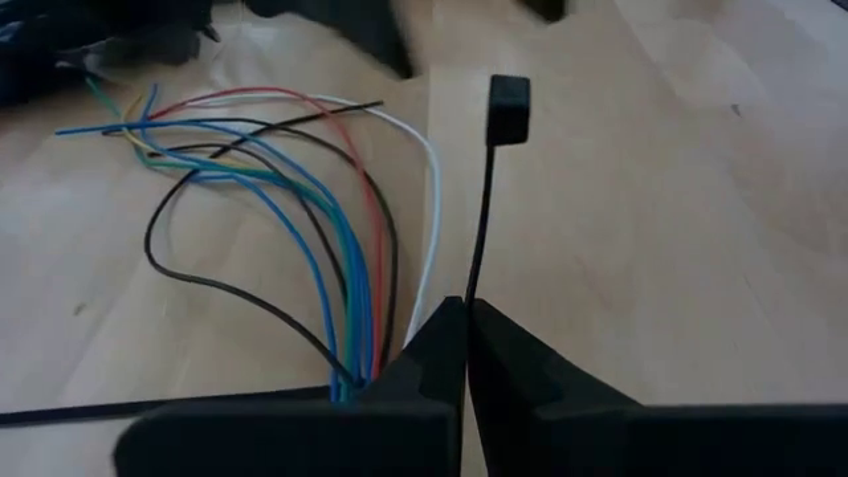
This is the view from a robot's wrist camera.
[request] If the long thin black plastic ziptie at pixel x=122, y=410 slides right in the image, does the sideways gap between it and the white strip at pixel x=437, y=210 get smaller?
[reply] Yes
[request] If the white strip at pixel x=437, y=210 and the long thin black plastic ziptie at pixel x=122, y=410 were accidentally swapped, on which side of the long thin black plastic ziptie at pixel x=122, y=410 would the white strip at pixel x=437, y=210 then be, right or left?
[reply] Left
